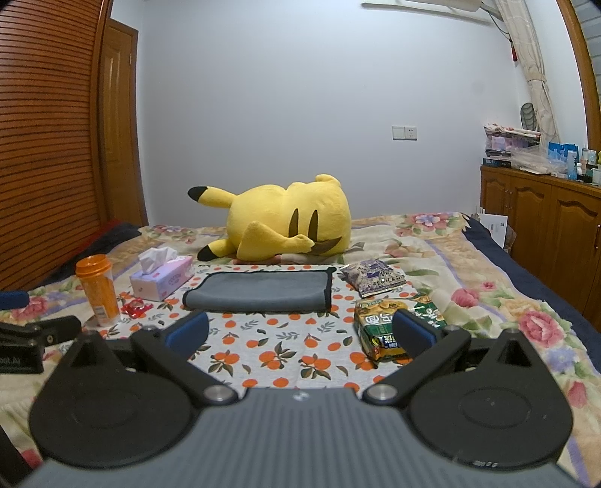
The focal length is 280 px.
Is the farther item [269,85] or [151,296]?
[269,85]

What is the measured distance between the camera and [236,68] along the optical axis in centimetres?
161.6

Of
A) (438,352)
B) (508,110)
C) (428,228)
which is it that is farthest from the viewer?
(508,110)

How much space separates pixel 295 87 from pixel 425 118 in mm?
899

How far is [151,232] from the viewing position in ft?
3.53

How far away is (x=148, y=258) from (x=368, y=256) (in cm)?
59.4

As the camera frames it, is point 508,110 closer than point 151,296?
No

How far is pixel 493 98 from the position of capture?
4.804ft

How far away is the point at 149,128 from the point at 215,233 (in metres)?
1.36

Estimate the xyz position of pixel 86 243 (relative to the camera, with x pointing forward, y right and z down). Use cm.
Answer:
(82.9, -82.2, -0.9)

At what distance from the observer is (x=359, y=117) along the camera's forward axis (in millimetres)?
1663

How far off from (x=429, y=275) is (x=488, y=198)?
1423mm

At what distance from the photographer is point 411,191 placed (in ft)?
5.83

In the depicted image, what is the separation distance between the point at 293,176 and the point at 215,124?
0.68 m

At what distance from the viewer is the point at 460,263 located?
0.71 meters

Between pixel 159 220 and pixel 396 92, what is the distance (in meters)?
2.01

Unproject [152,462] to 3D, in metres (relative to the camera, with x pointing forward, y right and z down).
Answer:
(0.032, -0.027, 0.038)

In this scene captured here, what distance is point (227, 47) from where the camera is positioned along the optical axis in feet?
5.14

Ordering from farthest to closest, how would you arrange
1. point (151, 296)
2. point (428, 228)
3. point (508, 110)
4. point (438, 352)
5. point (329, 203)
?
point (508, 110), point (428, 228), point (329, 203), point (151, 296), point (438, 352)

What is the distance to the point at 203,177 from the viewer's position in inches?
74.20

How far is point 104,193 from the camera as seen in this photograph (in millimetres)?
942

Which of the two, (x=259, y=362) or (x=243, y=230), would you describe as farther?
(x=243, y=230)

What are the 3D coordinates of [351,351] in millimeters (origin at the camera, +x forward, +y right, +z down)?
(388, 73, 157)
